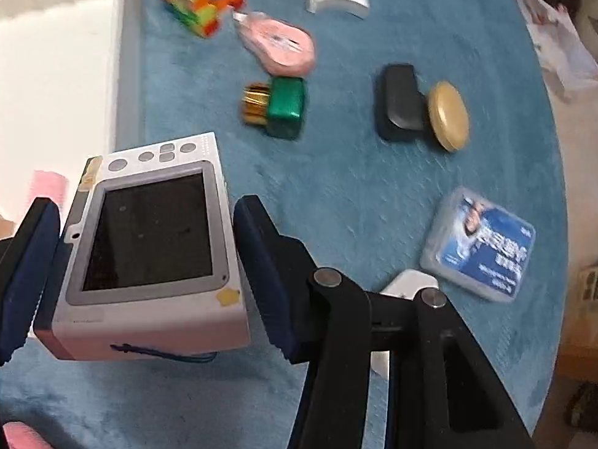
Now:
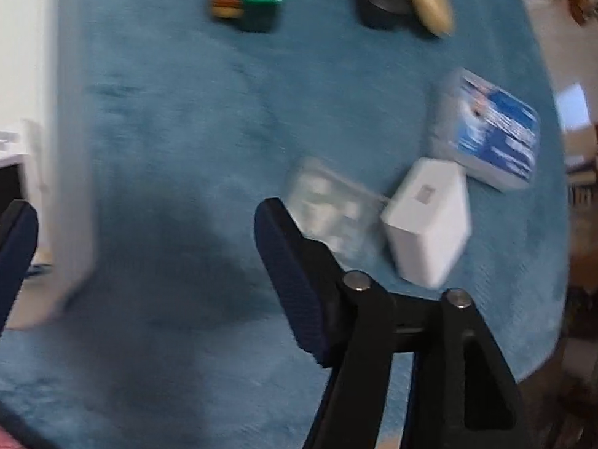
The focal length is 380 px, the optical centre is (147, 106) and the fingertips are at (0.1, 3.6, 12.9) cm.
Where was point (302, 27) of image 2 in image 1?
[323, 136]
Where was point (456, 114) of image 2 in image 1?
[449, 230]
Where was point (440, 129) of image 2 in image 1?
[434, 241]
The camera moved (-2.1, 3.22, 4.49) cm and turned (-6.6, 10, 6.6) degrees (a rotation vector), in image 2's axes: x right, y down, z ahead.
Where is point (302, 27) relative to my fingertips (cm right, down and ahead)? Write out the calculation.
Same point in image 1: (323, 136)
Lens distortion: large, but it mostly cancels out here
With the camera's turn undone = (323, 136) rotated by (6.6, -10, -6.6) degrees = (248, 76)
Parallax in x = 248 - 302 = -54 px
Pixels from centre = 248 - 147 = 101 px
Depth = (focal length · move right - pixels from centre · move ahead) / parallax = (380 · (-2.1) - 101 · 4.49) / (-54) = (-798 - 453.49) / (-54) = -1251.49 / (-54) = 23.2 cm
Right of the camera ≈ 10.2 cm
Down from the camera ≈ -5.2 cm
Offset = (right, down, depth) - fingertips = (10.2, -5.2, 23.2) - (0.1, 3.6, 12.9) = (10.1, -8.8, 10.3) cm
If I closed now, would that point be between the fingertips? no
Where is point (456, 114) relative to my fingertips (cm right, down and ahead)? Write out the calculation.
Same point in image 1: (449, 230)
Lens distortion: large, but it mostly cancels out here
With the camera's turn undone = (449, 230) rotated by (6.6, -10, -6.6) degrees = (356, 145)
Parallax in x = 356 - 456 = -100 px
Pixels from centre = 356 - 147 = 209 px
Depth = (focal length · move right - pixels from centre · move ahead) / parallax = (380 · (-2.1) - 209 · 4.49) / (-100) = (-798 - 938.41) / (-100) = -1736.41 / (-100) = 17.4 cm
Right of the camera ≈ 18.8 cm
Down from the camera ≈ 0.5 cm
Offset = (right, down, depth) - fingertips = (18.8, 0.5, 17.4) - (0.1, 3.6, 12.9) = (18.7, -3.1, 4.5) cm
If I closed now, would that point be between the fingertips? no
